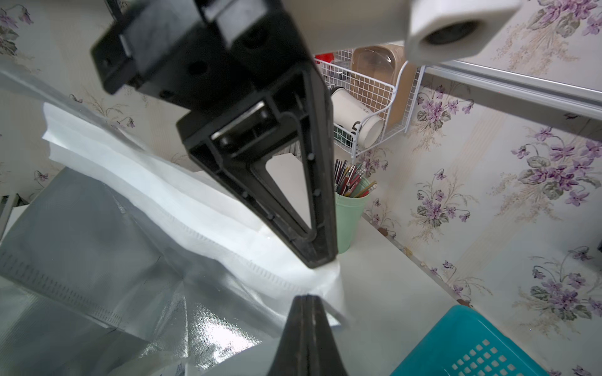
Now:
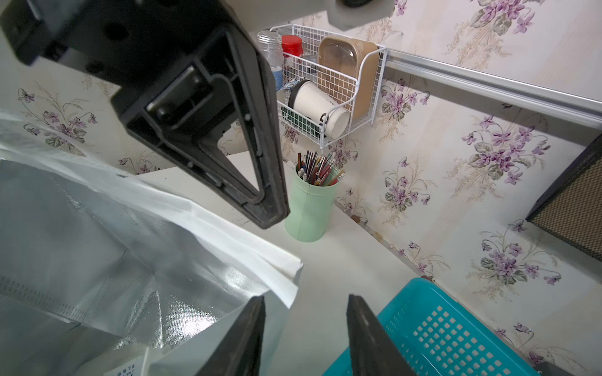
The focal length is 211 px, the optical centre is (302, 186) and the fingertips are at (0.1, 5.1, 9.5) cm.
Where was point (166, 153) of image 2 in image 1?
[223, 180]
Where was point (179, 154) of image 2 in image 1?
[235, 183]
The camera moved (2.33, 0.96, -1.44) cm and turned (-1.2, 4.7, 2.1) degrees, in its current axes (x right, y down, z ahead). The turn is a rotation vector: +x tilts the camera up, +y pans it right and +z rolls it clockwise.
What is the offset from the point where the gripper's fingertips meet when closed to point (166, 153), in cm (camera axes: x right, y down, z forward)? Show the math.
Same point in image 1: (223, 180)
Lens distortion: small
Corrected for the turn = (223, 180) rotated by (1.2, -4.7, -2.1) degrees = (202, 179)
Shift in x = 202 - 166 = 36 px
Pixels from centre = 202 - 302 = -100 px
Depth = (focal length * move right - pixels from centre * move ahead) / shift = (211 * 2.33 - (-100) * (-1.44)) / 36 = (491.63 - 144) / 36 = 347.63 / 36 = 9.7 cm
Right of the camera = (x - centre x) * depth / focal length = (166 - 302) * 9.7 / 211 = -6.3 cm
Down from the camera = (y - centre y) * depth / focal length = (153 - 186) * 9.7 / 211 = -1.5 cm
Offset = (right, down, depth) - fingertips = (-6.3, -1.5, 9.7) - (0.1, 5.1, 9.5) = (-6.4, -6.6, 0.2) cm
Between the fingers? no
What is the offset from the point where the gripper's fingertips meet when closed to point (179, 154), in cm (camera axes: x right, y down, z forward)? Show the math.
Same point in image 1: (235, 183)
Lens distortion: small
Corrected for the turn = (235, 183) rotated by (1.2, -4.7, -2.1) degrees = (215, 181)
Shift in x = 215 - 179 = 36 px
Pixels from centre = 215 - 302 = -87 px
Depth = (focal length * move right - pixels from centre * move ahead) / shift = (211 * 2.33 - (-87) * (-1.44)) / 36 = (491.63 - 125.28) / 36 = 366.35 / 36 = 10.2 cm
Right of the camera: about -6.0 cm
Down from the camera: about -1.4 cm
Offset = (right, down, depth) - fingertips = (-6.0, -1.4, 10.2) - (0.1, 5.1, 9.5) = (-6.1, -6.5, 0.7) cm
Between the fingers? no
